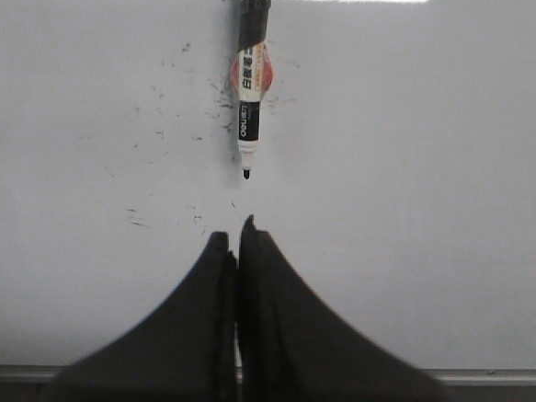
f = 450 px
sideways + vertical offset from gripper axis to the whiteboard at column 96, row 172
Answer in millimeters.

108 mm to the left, 56 mm down

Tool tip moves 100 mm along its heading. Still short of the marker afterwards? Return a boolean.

true

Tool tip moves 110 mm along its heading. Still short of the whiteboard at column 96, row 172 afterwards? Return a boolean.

true

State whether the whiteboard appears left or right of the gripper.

left

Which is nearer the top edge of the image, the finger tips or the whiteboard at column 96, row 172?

the whiteboard at column 96, row 172

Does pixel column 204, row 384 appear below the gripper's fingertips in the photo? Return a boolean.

true

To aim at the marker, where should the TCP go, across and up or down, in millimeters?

9 mm to the right, 25 mm up

